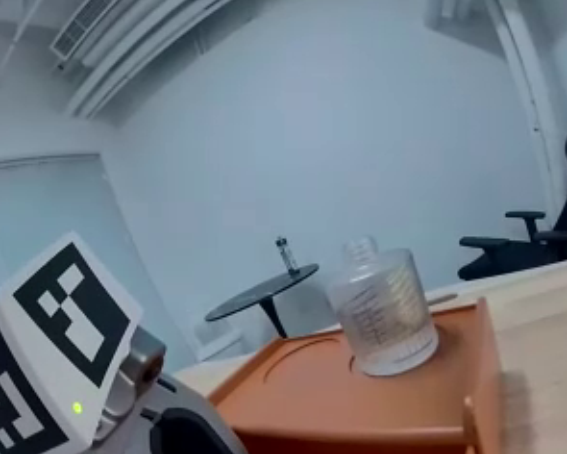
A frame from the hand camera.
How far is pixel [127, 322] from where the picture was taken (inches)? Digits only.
6.0
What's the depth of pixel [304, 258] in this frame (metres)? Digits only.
2.207
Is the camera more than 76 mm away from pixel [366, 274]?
Yes.
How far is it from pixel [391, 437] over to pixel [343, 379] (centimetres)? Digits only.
8.0
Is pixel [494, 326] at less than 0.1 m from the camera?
No.
